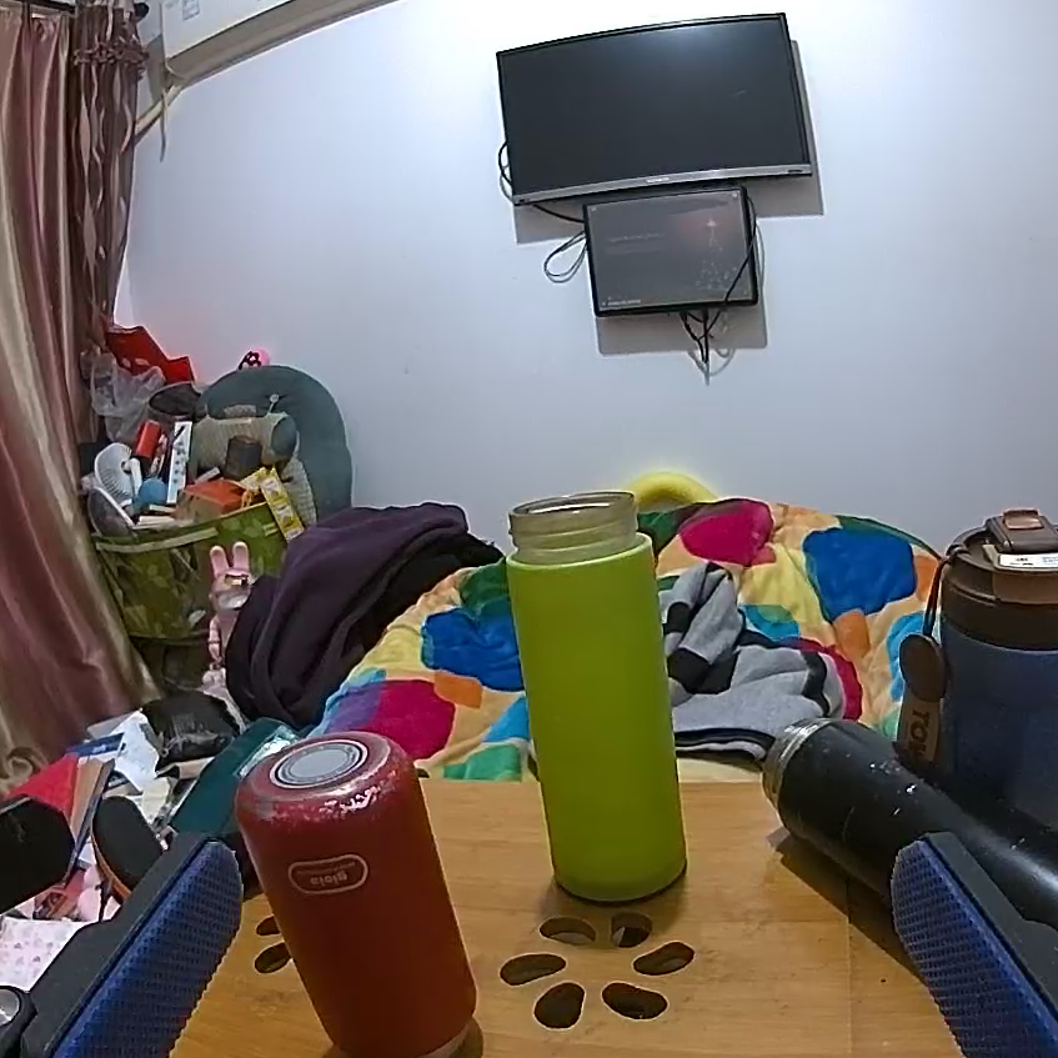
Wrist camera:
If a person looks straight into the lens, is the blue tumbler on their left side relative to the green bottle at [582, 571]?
Yes
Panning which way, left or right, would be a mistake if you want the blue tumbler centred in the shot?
Left
